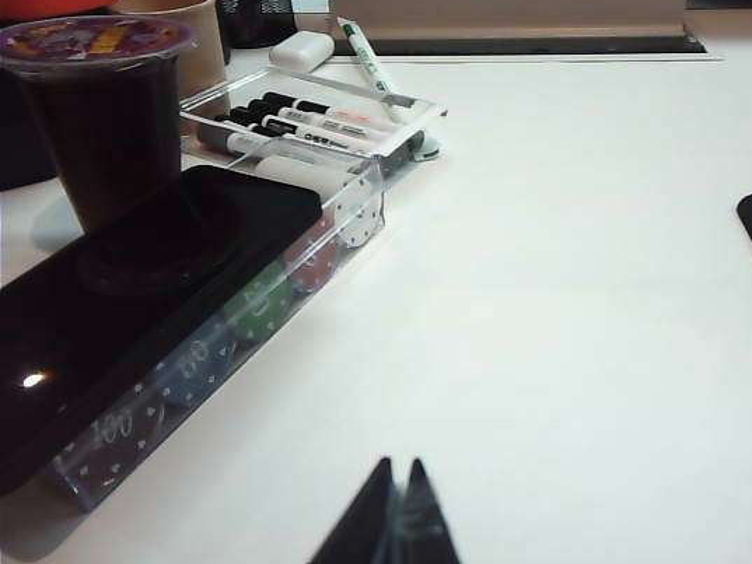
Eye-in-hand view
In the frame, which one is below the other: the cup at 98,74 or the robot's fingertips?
the robot's fingertips
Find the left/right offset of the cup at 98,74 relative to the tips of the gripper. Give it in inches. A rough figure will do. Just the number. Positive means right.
-6
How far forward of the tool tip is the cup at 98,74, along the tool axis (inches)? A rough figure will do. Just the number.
8
